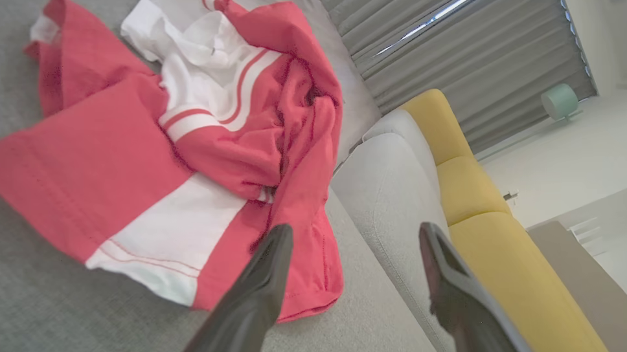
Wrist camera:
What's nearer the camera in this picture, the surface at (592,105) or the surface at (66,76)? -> The nearer one is the surface at (66,76).
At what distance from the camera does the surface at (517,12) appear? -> Maybe 9.7 feet.
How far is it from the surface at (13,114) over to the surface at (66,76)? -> 0.1 feet or so.
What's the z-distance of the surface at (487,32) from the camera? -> Somewhere near 10.1 feet.
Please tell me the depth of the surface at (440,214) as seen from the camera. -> 4.4 feet from the camera.
